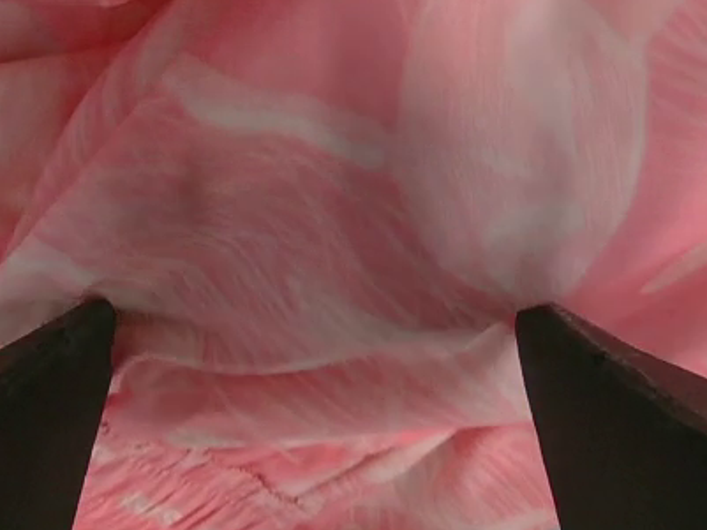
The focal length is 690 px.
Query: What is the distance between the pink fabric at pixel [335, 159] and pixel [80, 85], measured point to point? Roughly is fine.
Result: 5 cm
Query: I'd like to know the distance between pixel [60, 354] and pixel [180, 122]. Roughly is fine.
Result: 5 cm
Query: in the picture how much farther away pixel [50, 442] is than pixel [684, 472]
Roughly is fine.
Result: 3 cm
